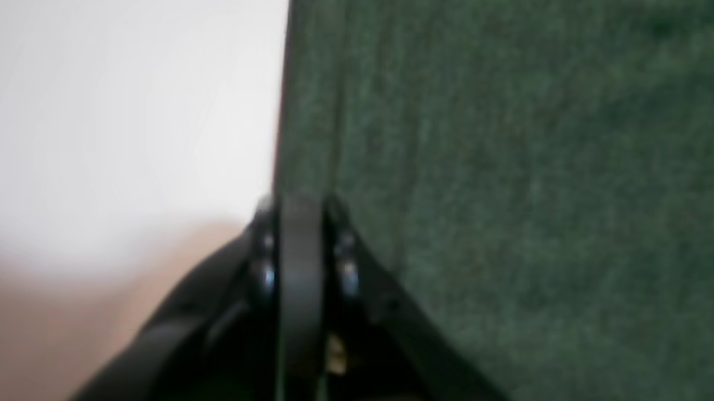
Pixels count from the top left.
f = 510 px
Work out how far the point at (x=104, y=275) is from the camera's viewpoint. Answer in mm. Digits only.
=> 156
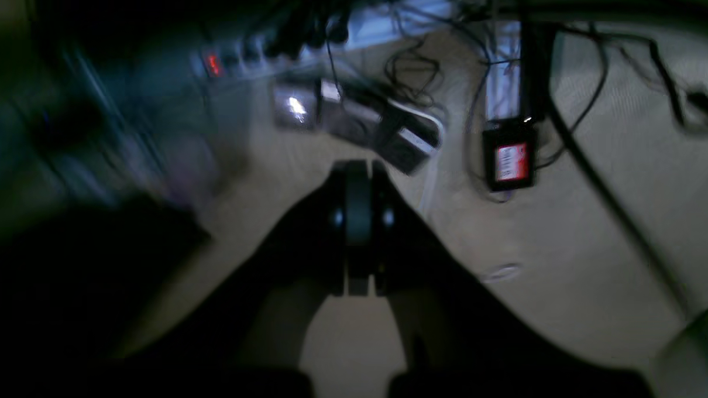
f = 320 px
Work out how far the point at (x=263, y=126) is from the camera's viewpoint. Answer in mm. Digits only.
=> 729
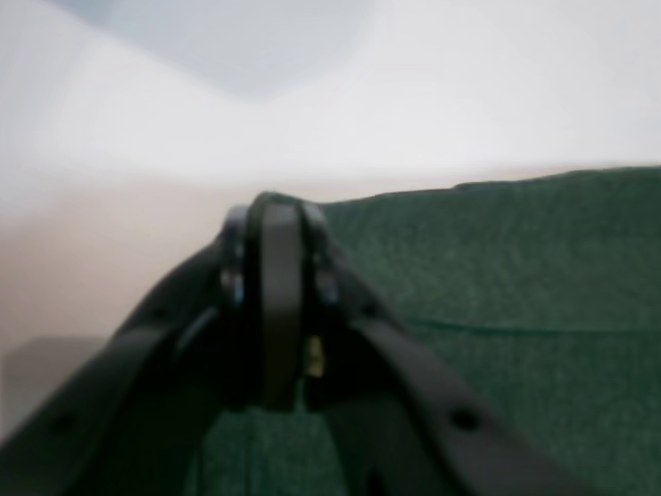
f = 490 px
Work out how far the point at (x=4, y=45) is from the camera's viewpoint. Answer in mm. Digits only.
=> 169
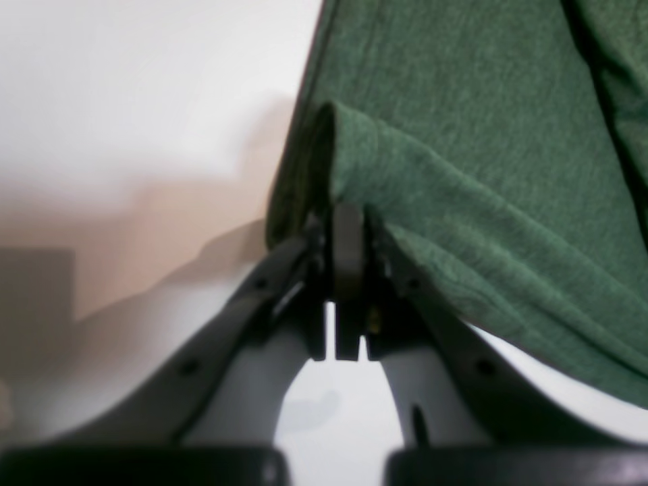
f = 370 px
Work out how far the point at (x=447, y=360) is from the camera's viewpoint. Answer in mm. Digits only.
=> 63
